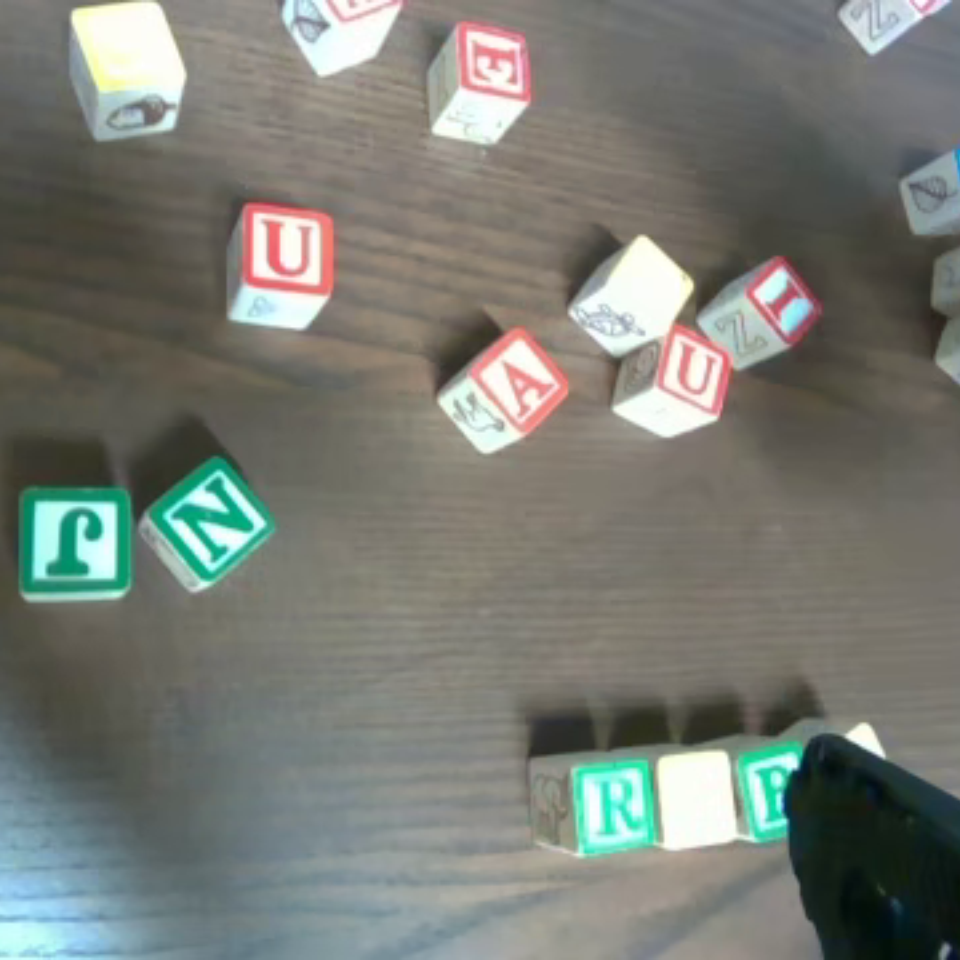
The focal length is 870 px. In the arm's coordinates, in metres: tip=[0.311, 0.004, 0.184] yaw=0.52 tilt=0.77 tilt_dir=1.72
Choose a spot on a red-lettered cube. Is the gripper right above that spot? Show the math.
Red-lettered cube: pixel (281, 265)
Where the gripper would land: (156, 729)
Gap right in the image ≈ 0.027 m
Gap up in the image ≈ 0.147 m
Image right, in the arm's axes = (cos(yaw), sin(yaw)) = (cos(0.52), sin(0.52)) = (0.868, 0.497)
Image up, in the arm's axes = (-sin(yaw), cos(yaw)) = (-0.497, 0.868)
Move = gap right × image right + gap up × image up = 0.027 × (0.868, 0.497) + 0.147 × (-0.497, 0.868) = (-0.050, 0.141) m
New position = tip + move = (0.311, 0.004) + (-0.050, 0.141) = (0.261, 0.145) m
Distance to move = √((-0.050)² + 0.141²) = 0.150 m
Lined up (within 0.02 m)? 0.150 ≥ 0.02, so no
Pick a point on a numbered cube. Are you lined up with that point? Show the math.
Numbered cube: pixel (481, 68)
Where the gripper would land: (156, 729)
Gap right in the image ≈ 0.100 m
Gap up in the image ≈ 0.241 m
Image right, in the arm's axes = (cos(yaw), sin(yaw)) = (cos(0.52), sin(0.52)) = (0.868, 0.497)
Image up, in the arm's axes = (-sin(yaw), cos(yaw)) = (-0.497, 0.868)
Move = gap right × image right + gap up × image up = 0.100 × (0.868, 0.497) + 0.241 × (-0.497, 0.868) = (-0.033, 0.259) m
New position = tip + move = (0.311, 0.004) + (-0.033, 0.259) = (0.278, 0.263) m
Distance to move = √((-0.033)² + 0.259²) = 0.261 m
Lined up (within 0.02 m)? 0.261 ≥ 0.02, so no
